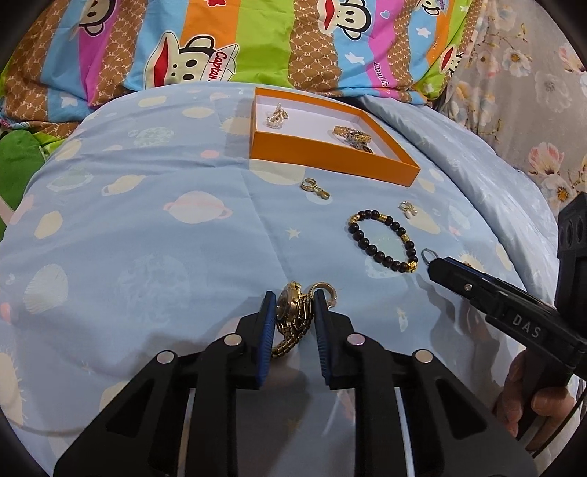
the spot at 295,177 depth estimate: 0.210 m.
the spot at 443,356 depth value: 0.124 m.
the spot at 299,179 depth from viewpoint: 0.210 m.
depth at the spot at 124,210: 0.139 m.
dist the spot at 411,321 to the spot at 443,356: 0.042 m.
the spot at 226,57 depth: 0.382 m.
